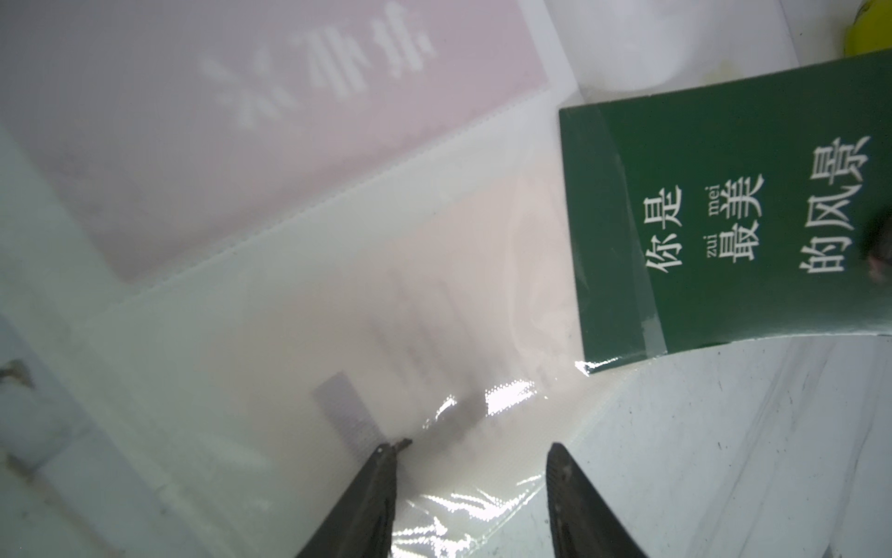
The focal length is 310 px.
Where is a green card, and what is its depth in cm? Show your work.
Pixel: (729, 184)
Endpoints: (722, 84), (754, 337)
Size in pixels = √((754 − 722)² + (337 − 84)²) = 255 px
Real size ≈ 9.6 cm
Distance = focal length × real size ÷ size in pixels = 310 × 9.6 ÷ 255 = 11.7 cm
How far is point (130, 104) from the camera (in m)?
0.070
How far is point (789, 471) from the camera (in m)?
0.203
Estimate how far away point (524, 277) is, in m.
0.117
